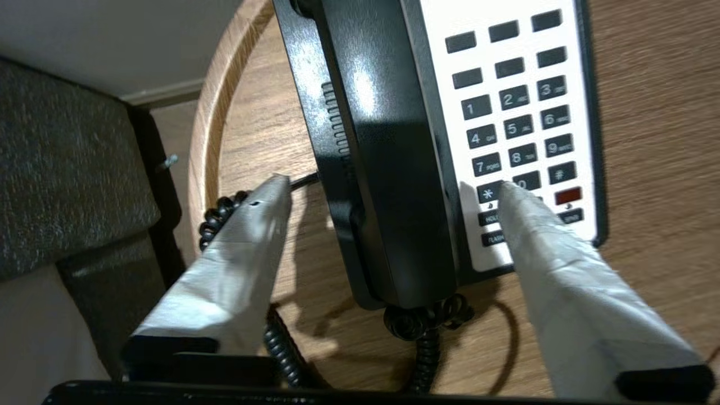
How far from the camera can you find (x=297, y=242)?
0.801ft

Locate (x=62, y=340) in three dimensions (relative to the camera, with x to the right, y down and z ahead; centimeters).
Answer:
(-38.8, 17.0, 46.8)

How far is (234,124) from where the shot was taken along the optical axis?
0.231 metres

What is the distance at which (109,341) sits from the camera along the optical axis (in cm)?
55.3

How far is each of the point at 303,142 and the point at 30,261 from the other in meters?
0.403

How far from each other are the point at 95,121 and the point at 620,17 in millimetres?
738

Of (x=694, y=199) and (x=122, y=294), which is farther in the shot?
(x=122, y=294)

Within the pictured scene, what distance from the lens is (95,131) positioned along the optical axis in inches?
24.15

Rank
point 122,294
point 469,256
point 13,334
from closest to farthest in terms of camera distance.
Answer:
point 469,256
point 13,334
point 122,294

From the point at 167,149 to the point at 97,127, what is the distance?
20.3 cm

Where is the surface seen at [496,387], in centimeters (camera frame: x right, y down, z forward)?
(9.6, 12.9, 26.3)

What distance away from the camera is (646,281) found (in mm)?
269

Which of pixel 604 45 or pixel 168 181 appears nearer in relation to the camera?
pixel 604 45

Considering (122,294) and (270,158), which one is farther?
(122,294)

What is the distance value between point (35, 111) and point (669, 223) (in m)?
0.719

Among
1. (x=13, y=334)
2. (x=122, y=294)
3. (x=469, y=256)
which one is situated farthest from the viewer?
(x=122, y=294)

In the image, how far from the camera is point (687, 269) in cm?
26.9

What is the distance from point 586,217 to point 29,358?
0.576 metres

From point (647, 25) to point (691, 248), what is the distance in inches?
6.46

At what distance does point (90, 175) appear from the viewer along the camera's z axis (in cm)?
56.7

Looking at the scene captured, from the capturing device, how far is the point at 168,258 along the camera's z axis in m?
0.849

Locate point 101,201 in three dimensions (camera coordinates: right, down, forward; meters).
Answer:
(-0.416, -0.012, 0.578)

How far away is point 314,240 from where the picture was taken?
0.803ft
